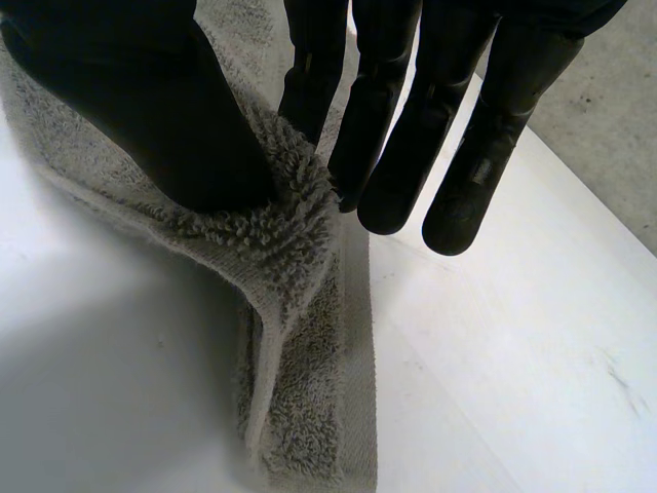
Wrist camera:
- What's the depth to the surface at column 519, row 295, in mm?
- 280 millimetres
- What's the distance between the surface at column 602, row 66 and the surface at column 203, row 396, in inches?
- 25.9 inches
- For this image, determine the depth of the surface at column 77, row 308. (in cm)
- 13.0 centimetres
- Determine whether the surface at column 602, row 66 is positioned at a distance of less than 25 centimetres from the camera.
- Nope
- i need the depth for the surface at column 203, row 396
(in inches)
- 5.3 inches
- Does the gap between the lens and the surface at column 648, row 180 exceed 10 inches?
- Yep
